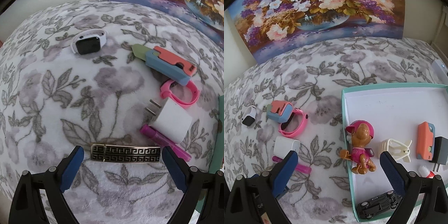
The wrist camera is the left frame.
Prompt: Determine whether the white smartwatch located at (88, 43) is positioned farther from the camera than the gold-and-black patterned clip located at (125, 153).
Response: yes

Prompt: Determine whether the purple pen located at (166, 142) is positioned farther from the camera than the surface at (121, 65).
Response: no

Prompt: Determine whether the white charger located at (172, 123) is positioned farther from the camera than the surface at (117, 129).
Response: no

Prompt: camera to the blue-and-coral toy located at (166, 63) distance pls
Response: 11.5 cm

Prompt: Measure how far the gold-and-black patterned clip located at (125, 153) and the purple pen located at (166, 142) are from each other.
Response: 4.9 cm

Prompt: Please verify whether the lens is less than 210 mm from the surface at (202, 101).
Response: yes

